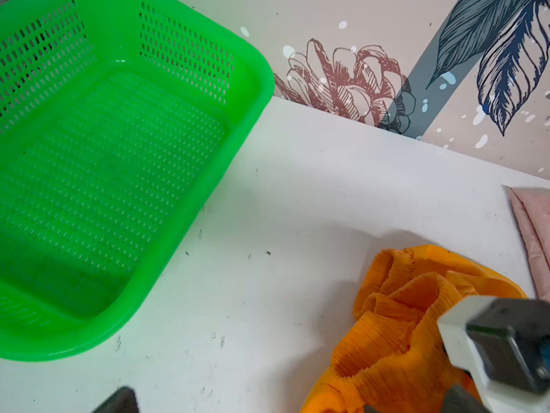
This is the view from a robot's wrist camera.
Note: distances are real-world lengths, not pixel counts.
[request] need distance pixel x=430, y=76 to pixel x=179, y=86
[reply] 38.0 cm
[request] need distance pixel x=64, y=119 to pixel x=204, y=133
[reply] 16.5 cm
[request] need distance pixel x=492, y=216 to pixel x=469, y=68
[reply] 22.9 cm
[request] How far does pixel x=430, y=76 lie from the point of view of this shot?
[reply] 48.5 cm
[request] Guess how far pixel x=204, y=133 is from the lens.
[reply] 43.6 cm
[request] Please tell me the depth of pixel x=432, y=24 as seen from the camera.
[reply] 42.7 cm
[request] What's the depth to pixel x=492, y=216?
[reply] 51.4 cm
